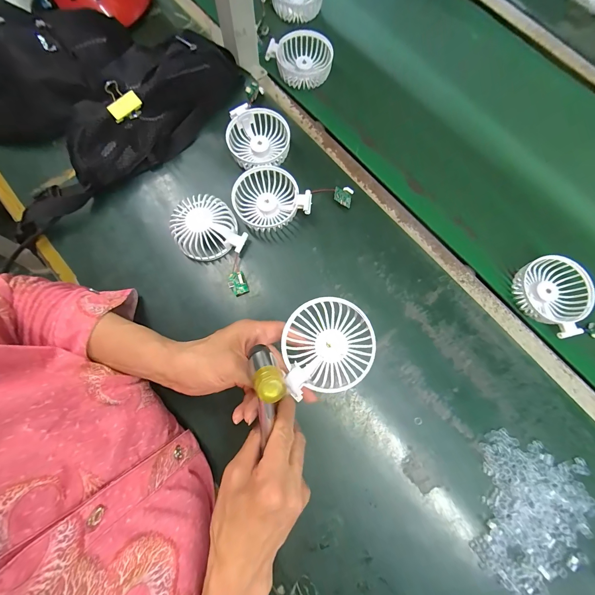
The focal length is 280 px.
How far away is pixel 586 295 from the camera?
0.368m

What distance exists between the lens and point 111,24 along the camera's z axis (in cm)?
42.5

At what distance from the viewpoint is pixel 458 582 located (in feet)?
1.007

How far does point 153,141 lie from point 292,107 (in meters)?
0.218

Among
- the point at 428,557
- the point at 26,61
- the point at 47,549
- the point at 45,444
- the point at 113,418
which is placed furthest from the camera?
the point at 26,61

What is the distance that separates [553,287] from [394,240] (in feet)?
0.716

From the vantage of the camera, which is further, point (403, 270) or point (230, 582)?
point (403, 270)

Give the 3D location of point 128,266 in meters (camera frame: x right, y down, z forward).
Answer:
(-0.233, -0.043, 0.386)

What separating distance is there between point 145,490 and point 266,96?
52.8 centimetres

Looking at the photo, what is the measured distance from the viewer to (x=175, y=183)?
0.420 m

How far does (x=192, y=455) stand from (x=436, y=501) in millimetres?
285

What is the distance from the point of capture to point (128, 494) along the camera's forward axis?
0.724ft

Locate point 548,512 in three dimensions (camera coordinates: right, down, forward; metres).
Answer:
(0.284, 0.243, 0.316)

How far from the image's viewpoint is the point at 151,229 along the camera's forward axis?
399 mm

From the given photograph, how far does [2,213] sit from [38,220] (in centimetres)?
93.6

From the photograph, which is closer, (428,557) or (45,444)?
(45,444)

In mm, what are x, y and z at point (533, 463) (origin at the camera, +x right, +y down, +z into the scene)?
(278, 196, 330)

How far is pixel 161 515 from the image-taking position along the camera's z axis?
238mm

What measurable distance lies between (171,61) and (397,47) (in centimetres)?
49.7

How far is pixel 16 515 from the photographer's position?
164 mm

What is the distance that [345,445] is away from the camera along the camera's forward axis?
34.1cm

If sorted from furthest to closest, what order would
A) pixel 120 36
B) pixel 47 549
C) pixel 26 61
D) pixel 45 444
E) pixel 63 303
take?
1. pixel 120 36
2. pixel 26 61
3. pixel 63 303
4. pixel 45 444
5. pixel 47 549
